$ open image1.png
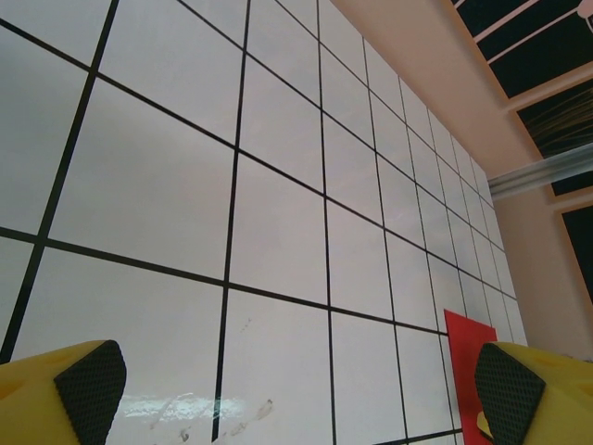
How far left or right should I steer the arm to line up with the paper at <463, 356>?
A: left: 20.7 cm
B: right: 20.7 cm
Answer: B
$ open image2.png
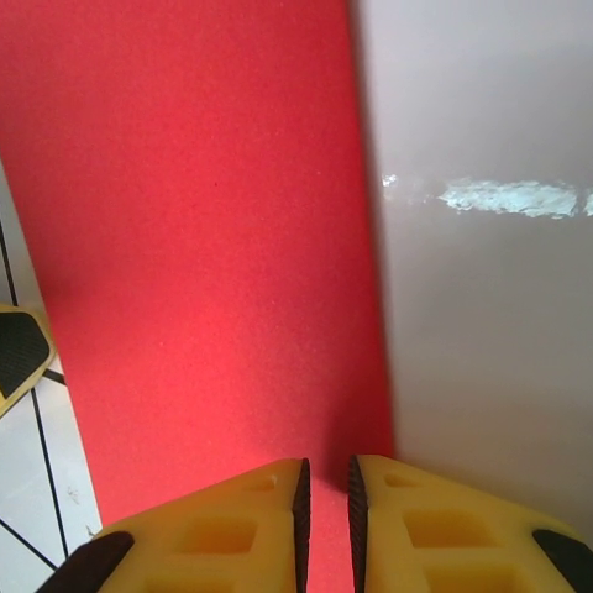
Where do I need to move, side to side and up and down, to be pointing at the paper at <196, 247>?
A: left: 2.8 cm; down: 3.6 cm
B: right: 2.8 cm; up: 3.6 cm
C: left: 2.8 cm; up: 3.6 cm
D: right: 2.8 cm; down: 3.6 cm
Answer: C
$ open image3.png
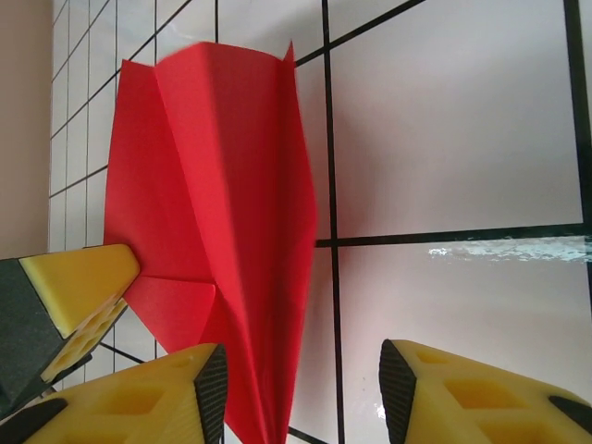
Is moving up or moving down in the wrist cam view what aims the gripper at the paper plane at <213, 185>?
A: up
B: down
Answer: A
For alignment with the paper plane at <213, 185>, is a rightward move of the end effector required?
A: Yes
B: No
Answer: B
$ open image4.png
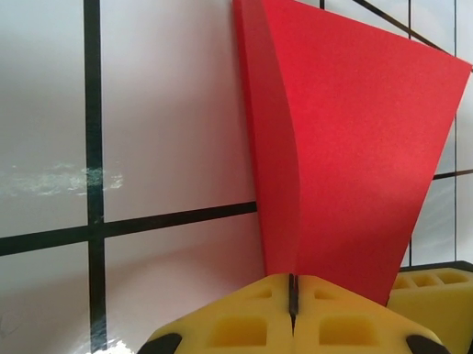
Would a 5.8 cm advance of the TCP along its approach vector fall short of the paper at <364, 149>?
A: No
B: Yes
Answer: A
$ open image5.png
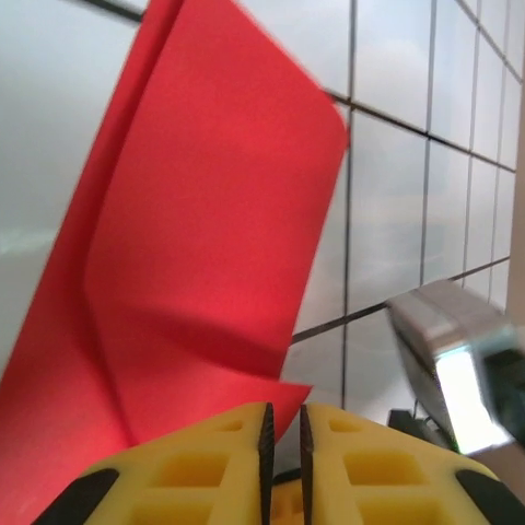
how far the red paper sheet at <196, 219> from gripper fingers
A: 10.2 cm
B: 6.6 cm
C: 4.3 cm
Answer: B
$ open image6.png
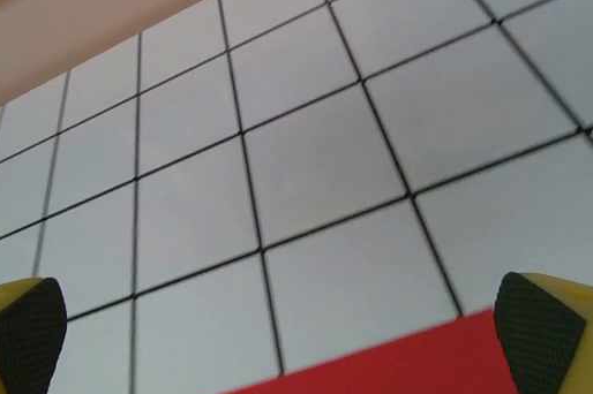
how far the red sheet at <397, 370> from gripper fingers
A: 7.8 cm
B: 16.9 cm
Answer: B
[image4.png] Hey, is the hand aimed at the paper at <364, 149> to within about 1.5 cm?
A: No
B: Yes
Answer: A
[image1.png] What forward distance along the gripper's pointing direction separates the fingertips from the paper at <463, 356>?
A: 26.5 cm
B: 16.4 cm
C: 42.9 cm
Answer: A
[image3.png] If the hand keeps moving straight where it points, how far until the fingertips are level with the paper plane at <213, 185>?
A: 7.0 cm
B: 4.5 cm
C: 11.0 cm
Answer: A
